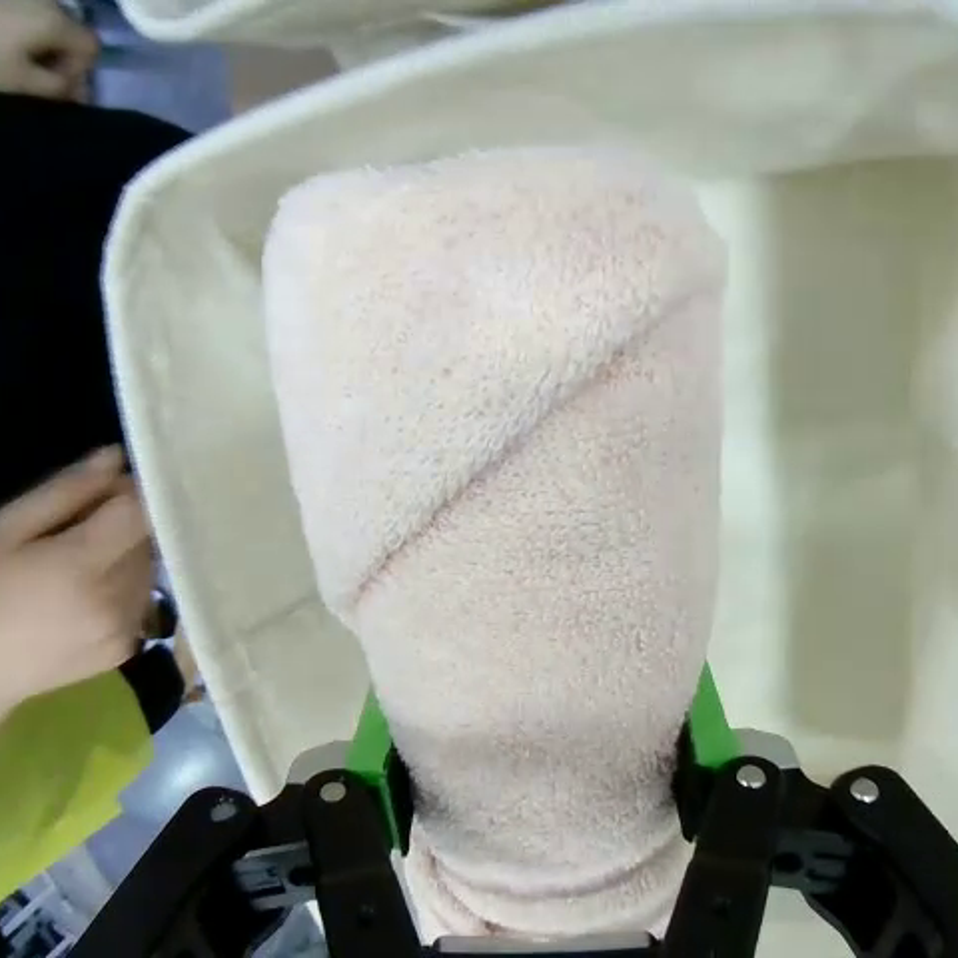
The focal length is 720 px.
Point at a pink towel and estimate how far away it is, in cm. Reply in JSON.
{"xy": [495, 481], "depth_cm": 9.4}
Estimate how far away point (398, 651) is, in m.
0.10
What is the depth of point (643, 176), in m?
0.09
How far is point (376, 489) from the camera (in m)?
0.10
